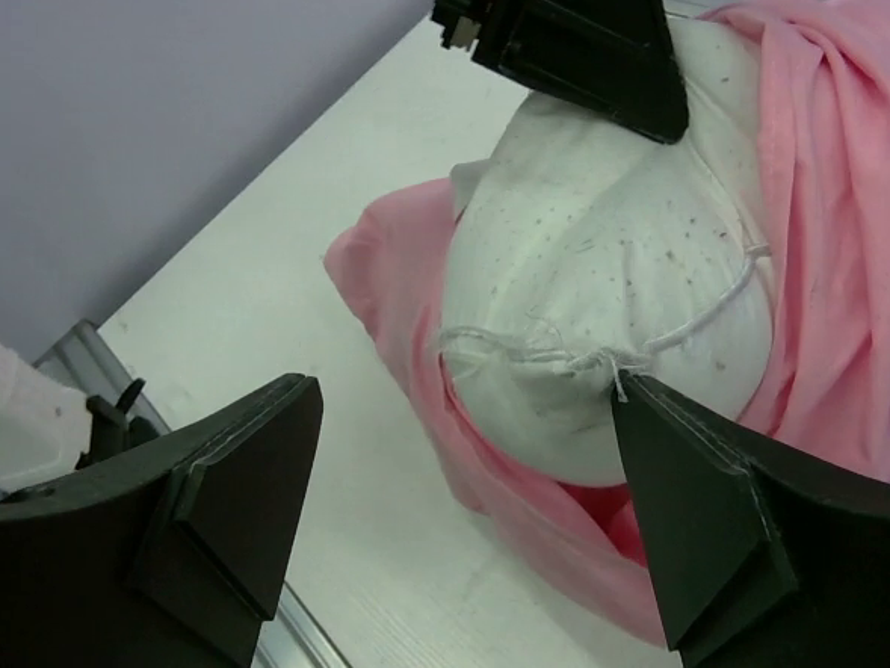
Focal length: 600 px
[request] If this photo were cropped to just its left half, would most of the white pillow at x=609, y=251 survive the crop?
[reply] no
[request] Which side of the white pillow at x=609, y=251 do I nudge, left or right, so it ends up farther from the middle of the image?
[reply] left
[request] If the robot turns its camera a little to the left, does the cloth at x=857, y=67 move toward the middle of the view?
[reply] no
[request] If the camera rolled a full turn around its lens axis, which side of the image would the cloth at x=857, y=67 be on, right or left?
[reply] right
